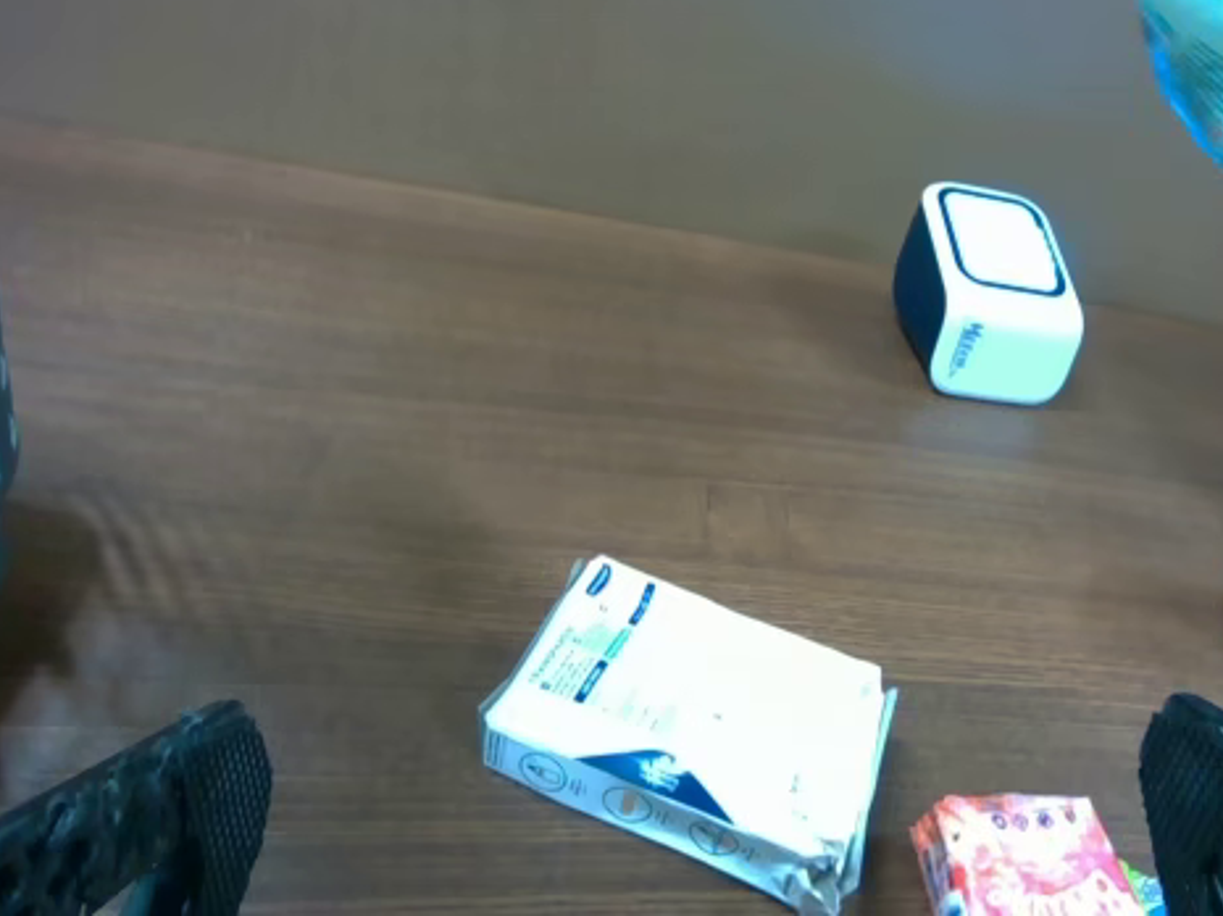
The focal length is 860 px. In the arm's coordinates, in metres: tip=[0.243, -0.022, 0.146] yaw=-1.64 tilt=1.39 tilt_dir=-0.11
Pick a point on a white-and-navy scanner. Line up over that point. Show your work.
White-and-navy scanner: at (995, 290)
Spot straight below the gripper: below the picture
Gap right in the picture: about 0.187 m
Gap up in the picture: about 0.385 m
Picture right, in the arm's axes = (cos(yaw), sin(yaw)) = (cos(-1.64), sin(-1.64)) = (-0.069, -0.998)
Picture up, in the arm's axes = (-sin(yaw), cos(yaw)) = (0.998, -0.069)
Move = gap right * picture right + gap up * picture up = 0.187 * (-0.069, -0.998) + 0.385 * (0.998, -0.069) = (0.371, -0.213) m
Goal = tip + move = (0.243, -0.022) + (0.371, -0.213) = (0.614, -0.235) m
Length of the move = sqrt(0.371^2 + (-0.213)^2) = 0.428 m
Lined up already (within 0.02 m)? 0.428 >= 0.02, so no
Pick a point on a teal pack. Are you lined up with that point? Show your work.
Teal pack: at (1221, 75)
Spot straight below the gripper: below the picture
Gap right in the picture: about 0.190 m
Gap up in the picture: about 0.290 m
Picture right, in the arm's axes = (cos(yaw), sin(yaw)) = (cos(-1.64), sin(-1.64)) = (-0.069, -0.998)
Picture up, in the arm's axes = (-sin(yaw), cos(yaw)) = (0.998, -0.069)
Move = gap right * picture right + gap up * picture up = 0.190 * (-0.069, -0.998) + 0.290 * (0.998, -0.069) = (0.276, -0.210) m
Goal = tip + move = (0.243, -0.022) + (0.276, -0.210) = (0.519, -0.232) m
Length of the move = sqrt(0.276^2 + (-0.210)^2) = 0.347 m
Lined up (within 0.02 m)? 0.347 >= 0.02, so no
